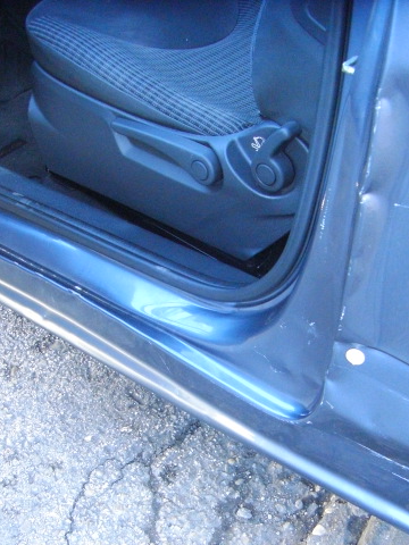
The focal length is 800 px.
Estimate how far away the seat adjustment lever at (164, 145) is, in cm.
111.8
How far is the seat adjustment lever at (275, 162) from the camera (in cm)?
99.6
